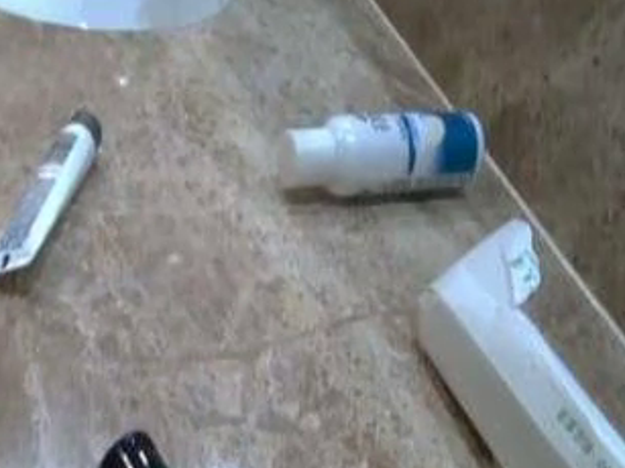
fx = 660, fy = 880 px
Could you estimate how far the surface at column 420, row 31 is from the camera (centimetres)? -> The surface at column 420, row 31 sits about 61.2 centimetres away.
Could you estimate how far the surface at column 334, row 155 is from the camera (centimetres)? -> The surface at column 334, row 155 sits about 41.3 centimetres away.
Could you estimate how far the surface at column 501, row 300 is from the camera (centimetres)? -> The surface at column 501, row 300 sits about 32.0 centimetres away.
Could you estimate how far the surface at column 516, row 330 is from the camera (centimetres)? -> The surface at column 516, row 330 sits about 30.8 centimetres away.
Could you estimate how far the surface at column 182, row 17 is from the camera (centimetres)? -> The surface at column 182, row 17 sits about 57.7 centimetres away.
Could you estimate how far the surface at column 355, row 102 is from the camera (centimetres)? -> The surface at column 355, row 102 sits about 53.6 centimetres away.
